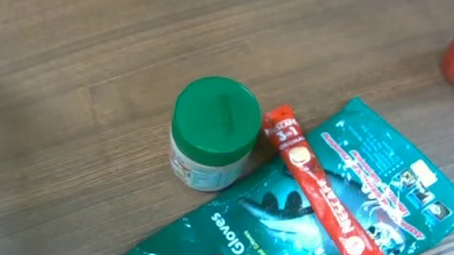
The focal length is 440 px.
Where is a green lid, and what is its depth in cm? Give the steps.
Pixel: (218, 116)
Edge pixels: (205, 163), (227, 77)
Span in pixels = sqrt((227 - 205)^2 + (163 - 77)^2) = 89 px
Actual span ≈ 6.9 cm
Depth = focal length * actual span / span in pixels = 440 * 6.9 / 89 = 34.1 cm
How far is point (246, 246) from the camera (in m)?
0.351
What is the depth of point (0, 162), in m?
0.400
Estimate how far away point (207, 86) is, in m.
0.338
